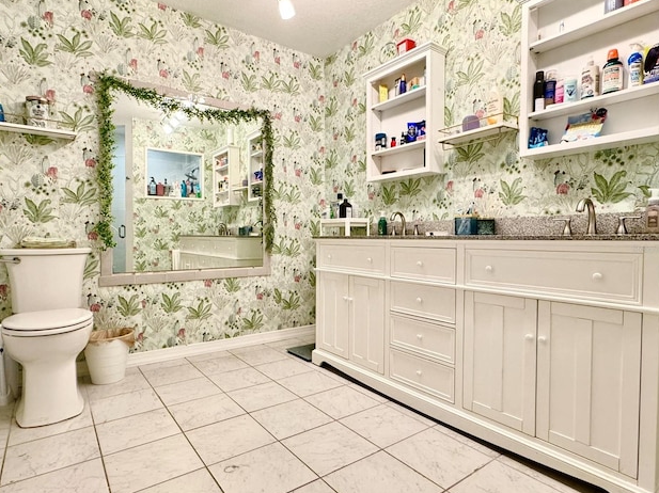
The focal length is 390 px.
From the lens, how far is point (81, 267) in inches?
97.5

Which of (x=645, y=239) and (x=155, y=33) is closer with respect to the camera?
(x=645, y=239)

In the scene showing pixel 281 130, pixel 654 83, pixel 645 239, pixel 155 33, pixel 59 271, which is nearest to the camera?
pixel 645 239

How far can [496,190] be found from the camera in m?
2.35

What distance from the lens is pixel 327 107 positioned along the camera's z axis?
3.82 meters

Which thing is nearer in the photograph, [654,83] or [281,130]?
[654,83]

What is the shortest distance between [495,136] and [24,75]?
297cm

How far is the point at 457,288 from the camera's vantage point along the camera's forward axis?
1.91m

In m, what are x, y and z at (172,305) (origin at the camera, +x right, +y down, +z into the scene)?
(-1.24, 0.47, 3.04)

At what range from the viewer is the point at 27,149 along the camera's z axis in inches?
97.6

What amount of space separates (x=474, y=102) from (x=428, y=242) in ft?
3.48

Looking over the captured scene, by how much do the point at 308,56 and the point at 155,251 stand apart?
2332 millimetres

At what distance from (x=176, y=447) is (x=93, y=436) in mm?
448

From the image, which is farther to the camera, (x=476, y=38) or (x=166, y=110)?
(x=166, y=110)

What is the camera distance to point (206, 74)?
317 centimetres

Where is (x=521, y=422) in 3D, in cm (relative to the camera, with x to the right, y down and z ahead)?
(82, 75, 164)

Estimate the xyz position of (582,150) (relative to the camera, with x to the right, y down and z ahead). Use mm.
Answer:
(1260, -476, 1915)

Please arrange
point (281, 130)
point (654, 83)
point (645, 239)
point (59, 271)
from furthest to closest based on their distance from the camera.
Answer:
point (281, 130), point (59, 271), point (654, 83), point (645, 239)

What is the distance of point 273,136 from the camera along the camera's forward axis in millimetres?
3545

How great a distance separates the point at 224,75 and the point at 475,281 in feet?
8.77

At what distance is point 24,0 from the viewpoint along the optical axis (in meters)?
2.45

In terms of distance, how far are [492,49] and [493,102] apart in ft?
1.27

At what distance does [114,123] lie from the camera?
276 cm
